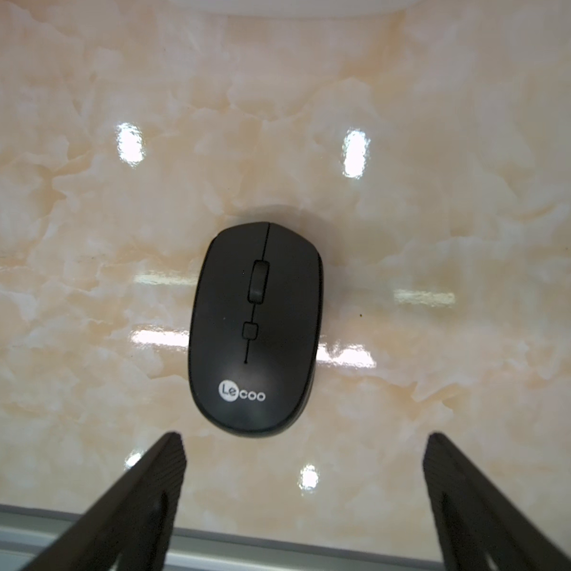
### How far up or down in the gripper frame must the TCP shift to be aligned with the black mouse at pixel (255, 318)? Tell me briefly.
About 0.5 inches up.

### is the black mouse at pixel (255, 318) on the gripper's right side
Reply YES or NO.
NO

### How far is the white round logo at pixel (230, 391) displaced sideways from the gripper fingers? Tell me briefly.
Just about 1.3 inches to the left.

